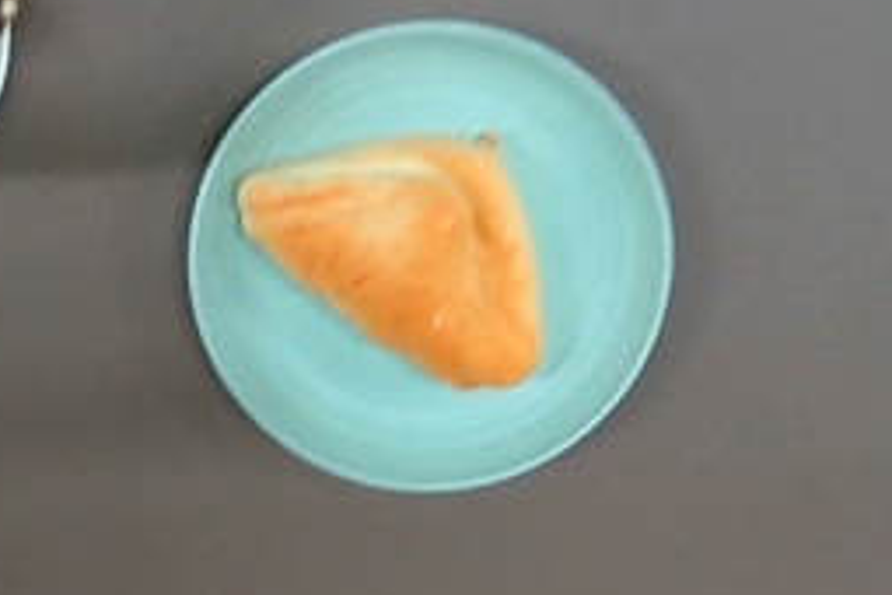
Operator: Check whether the toast slice @ x=404, y=229 measures more than 3 inches from side to side. (Y/N)
Robot: Y.
Operator: Can you measure the pale green plate @ x=320, y=386 to the toast slice @ x=404, y=229? [inches] A rough figure will do.
Robot: roughly 4 inches
Operator: Not the length, the width: how wide is the pale green plate @ x=320, y=386? [inches] A rough figure will do.
Robot: Maybe 8 inches.
Operator: depth from camera for the pale green plate @ x=320, y=386
[inches] A rough figure will do.
Robot: Estimated at 23 inches.
Operator: Let me know the depth of the toast slice @ x=404, y=229. [inches] A rough figure will do.
Robot: Maybe 21 inches.
